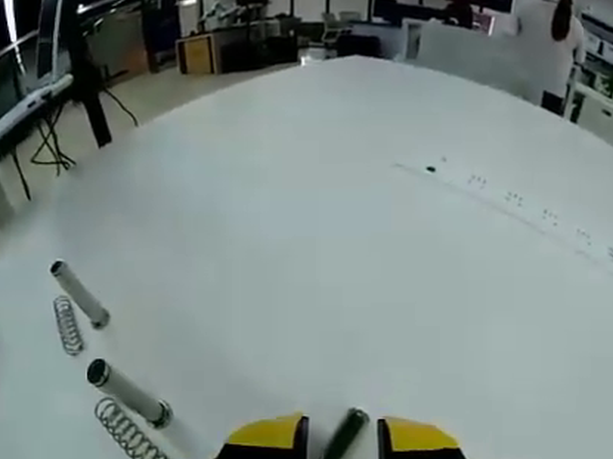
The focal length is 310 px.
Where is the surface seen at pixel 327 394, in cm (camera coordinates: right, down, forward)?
(0.9, 8.2, 14.0)

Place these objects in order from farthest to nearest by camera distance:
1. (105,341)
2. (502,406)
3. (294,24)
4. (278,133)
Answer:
(294,24) → (278,133) → (105,341) → (502,406)

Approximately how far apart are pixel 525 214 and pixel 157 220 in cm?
34.1

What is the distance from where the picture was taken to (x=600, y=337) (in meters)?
0.141

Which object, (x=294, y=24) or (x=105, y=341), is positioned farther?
(x=294, y=24)

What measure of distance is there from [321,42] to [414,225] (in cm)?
580.5

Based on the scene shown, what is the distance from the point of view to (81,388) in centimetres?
14.2

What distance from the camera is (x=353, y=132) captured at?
377 mm

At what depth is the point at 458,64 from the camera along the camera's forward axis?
859mm

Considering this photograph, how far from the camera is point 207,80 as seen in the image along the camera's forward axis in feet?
13.765

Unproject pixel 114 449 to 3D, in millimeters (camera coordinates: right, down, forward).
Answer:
(-110, 111, 115)

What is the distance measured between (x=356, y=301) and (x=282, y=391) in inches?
2.78

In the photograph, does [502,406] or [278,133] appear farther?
[278,133]

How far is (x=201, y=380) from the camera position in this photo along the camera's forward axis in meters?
0.149

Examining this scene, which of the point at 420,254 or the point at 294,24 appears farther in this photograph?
the point at 294,24

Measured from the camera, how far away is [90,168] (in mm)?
391

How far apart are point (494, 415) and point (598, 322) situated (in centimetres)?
13.1

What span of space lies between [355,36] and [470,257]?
462.0 cm

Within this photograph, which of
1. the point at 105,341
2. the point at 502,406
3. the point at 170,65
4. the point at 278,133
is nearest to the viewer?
the point at 502,406

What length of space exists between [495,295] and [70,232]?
0.398 m

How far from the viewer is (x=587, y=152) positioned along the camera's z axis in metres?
0.406

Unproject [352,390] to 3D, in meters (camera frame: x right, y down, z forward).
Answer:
(0.022, 0.080, 0.141)

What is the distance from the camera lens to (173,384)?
0.147m
